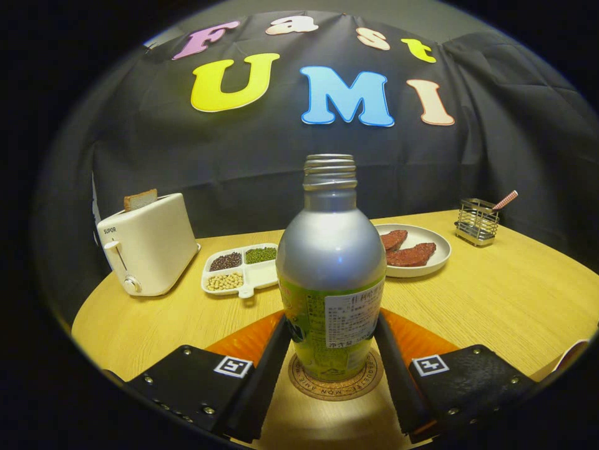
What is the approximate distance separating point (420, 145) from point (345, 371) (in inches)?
31.38

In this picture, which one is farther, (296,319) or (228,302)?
(228,302)

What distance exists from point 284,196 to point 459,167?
0.76 meters

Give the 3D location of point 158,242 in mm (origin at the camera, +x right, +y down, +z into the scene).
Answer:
(-247, 31, 291)

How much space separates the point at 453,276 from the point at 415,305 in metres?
0.10

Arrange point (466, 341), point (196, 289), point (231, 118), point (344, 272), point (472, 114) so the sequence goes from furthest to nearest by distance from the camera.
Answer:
point (472, 114) > point (231, 118) > point (196, 289) > point (466, 341) > point (344, 272)

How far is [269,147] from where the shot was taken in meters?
0.55

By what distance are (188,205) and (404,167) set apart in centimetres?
72.4

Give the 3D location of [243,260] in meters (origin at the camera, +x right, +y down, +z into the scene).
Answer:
(-0.109, 0.075, 0.377)

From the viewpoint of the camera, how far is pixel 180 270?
350mm

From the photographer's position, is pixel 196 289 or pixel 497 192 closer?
pixel 196 289

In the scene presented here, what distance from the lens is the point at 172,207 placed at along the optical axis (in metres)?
0.35

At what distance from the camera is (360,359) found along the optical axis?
11.2cm

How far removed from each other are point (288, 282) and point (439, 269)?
29.6 centimetres

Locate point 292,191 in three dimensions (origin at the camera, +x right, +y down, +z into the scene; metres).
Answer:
(-0.021, -0.113, 0.600)

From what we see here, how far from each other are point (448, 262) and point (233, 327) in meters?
0.36

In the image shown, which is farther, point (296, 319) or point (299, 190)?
point (299, 190)

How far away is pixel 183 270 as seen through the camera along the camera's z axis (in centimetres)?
36.1

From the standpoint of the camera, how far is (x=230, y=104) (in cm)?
49.1

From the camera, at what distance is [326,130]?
1.836 ft

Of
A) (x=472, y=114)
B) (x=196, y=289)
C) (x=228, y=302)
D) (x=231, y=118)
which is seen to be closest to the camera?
(x=228, y=302)

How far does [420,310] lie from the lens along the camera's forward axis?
0.19m

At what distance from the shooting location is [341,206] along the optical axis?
95mm
